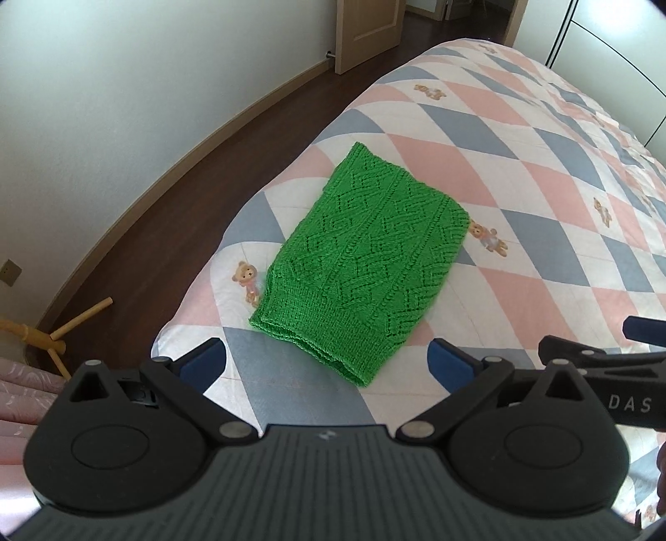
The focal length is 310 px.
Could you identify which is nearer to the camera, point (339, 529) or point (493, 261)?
point (339, 529)

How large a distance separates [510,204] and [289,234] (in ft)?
1.223

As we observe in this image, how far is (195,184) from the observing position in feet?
3.841

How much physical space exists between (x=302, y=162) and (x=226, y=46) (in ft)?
2.977

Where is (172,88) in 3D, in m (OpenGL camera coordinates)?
(-0.562, 0.640, -0.889)

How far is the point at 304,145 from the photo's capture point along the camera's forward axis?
4.217 feet

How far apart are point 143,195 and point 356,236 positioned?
1064 millimetres

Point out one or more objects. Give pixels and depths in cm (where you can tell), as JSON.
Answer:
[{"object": "door", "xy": [366, 29], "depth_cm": 145.2}, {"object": "wooden stand", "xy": [45, 337]}, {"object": "green knitted garment", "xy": [366, 266], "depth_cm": 34.4}, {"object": "dark wood floor", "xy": [202, 191], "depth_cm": 115.4}]

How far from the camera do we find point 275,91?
4.496 ft

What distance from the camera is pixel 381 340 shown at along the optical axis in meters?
0.312

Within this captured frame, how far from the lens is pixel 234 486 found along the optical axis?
0.043m

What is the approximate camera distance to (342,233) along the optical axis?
359mm

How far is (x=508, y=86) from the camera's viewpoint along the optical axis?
0.635 meters

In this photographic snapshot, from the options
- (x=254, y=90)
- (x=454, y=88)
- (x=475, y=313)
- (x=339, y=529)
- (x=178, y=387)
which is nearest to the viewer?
(x=339, y=529)

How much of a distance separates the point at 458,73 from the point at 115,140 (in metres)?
1.070

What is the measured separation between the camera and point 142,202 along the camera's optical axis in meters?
1.063

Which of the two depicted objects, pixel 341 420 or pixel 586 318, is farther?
pixel 586 318

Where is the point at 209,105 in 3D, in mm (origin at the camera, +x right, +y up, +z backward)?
(-490, 663, -1097)
